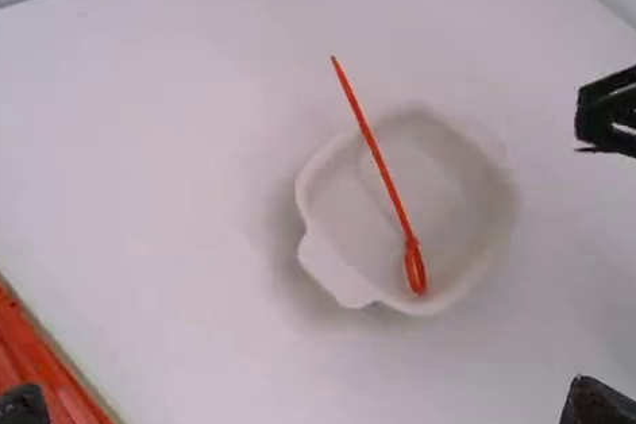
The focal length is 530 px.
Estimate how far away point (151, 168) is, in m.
0.382
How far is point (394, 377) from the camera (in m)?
0.360
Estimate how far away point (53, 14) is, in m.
0.429
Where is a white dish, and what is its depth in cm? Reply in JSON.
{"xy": [457, 192], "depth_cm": 46.3}
